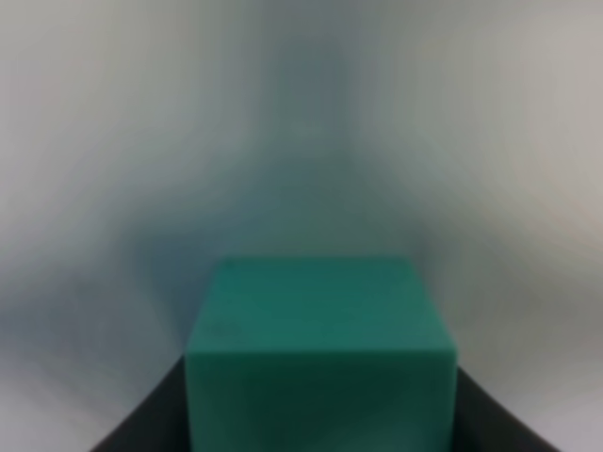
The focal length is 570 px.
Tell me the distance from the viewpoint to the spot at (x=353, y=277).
4.6 in
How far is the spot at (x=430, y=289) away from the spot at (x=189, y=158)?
2.4 in
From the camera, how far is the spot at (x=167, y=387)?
4.0 in
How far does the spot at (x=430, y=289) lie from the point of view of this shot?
5.2 in
